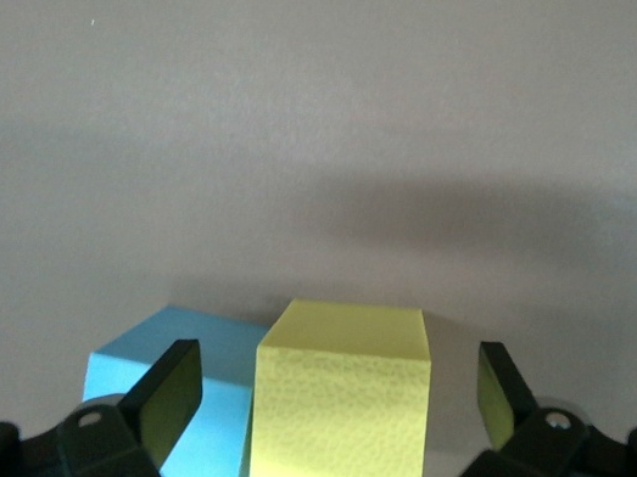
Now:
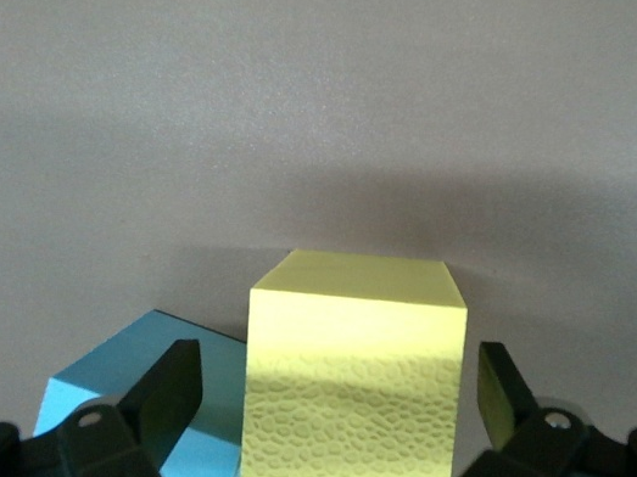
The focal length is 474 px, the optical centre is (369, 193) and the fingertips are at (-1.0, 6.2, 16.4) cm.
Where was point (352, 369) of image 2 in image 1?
[340, 411]
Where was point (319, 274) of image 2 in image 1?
[313, 327]
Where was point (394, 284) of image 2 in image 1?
[375, 336]
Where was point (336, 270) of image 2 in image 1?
[328, 322]
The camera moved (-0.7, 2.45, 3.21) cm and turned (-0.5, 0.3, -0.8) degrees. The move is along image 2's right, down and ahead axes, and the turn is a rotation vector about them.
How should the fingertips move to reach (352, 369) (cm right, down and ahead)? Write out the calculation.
Match in image 1: (340, 411)
Lens distortion: small
Without the rotation = (340, 411) rotated by (0.5, -0.3, 0.8) degrees = (335, 406)
Shift in y = 406 − 369 = 37 px
Pixels from centre = 406 − 193 = 213 px
Depth = (focal length × move down − pixels from centre × move ahead) ÷ shift = (474 × 2.45 − 213 × 3.21) ÷ 37 = (1161.3 − 683.73) ÷ 37 = 477.57 ÷ 37 = 12.9 cm
Right of the camera = (x − centre x) × depth ÷ focal length = (352 − 369) × 12.9 ÷ 474 = -0.5 cm
Down from the camera = (y − centre y) × depth ÷ focal length = (369 − 193) × 12.9 ÷ 474 = 4.8 cm
From the fingertips = (right, down, depth) − fingertips = (-0.5, 4.8, 12.9) − (-1.0, 6.2, 16.4) = (0.5, -1.4, -3.5) cm
Would closing now pinch that exact spot? maybe
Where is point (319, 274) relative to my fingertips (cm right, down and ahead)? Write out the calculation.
Match in image 1: (313, 327)
Lens distortion: small
Without the rotation = (313, 327) rotated by (0.5, -0.3, 0.8) degrees = (309, 322)
Shift in y = 322 − 274 = 48 px
Pixels from centre = 322 − 193 = 129 px
Depth = (focal length × move down − pixels from centre × move ahead) ÷ shift = (474 × 2.45 − 129 × 3.21) ÷ 48 = (1161.3 − 414.09) ÷ 48 = 747.21 ÷ 48 = 15.6 cm
Right of the camera = (x − centre x) × depth ÷ focal length = (319 − 369) × 15.6 ÷ 474 = -1.6 cm
Down from the camera = (y − centre y) × depth ÷ focal length = (274 − 193) × 15.6 ÷ 474 = 2.7 cm
From the fingertips = (right, down, depth) − fingertips = (-1.6, 2.7, 15.6) − (-1.0, 6.2, 16.4) = (-0.6, -3.5, -0.8) cm
Would closing now pinch that exact spot? no
